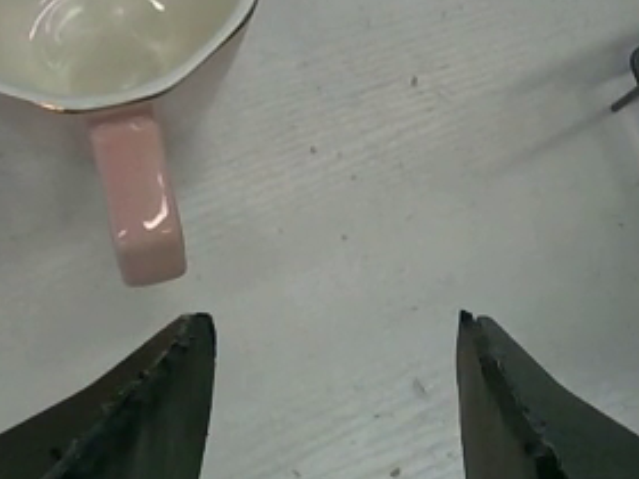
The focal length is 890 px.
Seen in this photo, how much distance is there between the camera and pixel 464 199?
1.015ft

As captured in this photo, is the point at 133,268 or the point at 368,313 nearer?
the point at 133,268

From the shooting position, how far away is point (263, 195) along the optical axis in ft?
0.978

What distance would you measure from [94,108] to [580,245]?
0.195m

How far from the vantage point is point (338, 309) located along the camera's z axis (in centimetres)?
29.9

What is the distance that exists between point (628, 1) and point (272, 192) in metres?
0.153

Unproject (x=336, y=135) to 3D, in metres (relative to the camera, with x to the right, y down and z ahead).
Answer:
(0.006, -0.035, 0.304)

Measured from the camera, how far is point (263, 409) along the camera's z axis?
293 millimetres

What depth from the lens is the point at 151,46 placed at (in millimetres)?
292

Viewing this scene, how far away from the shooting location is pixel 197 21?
291mm

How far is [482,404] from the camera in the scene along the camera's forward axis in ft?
0.394

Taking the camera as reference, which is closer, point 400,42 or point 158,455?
point 158,455

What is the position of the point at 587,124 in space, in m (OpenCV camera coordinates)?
(0.098, -0.042, 0.319)

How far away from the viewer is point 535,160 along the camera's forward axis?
315 millimetres

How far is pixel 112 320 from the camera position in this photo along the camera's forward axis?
0.287 m

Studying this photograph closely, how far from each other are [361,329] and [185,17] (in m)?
0.118

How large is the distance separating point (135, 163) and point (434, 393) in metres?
0.150

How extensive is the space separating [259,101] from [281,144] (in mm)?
16

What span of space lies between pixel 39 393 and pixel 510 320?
6.17 inches

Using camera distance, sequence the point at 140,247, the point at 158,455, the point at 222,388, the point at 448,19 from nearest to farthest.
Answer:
the point at 158,455 → the point at 140,247 → the point at 222,388 → the point at 448,19

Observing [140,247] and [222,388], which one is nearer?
[140,247]

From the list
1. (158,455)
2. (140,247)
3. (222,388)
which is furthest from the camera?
(222,388)

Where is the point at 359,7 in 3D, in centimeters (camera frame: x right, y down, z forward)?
(1.4, -8.0, 30.8)
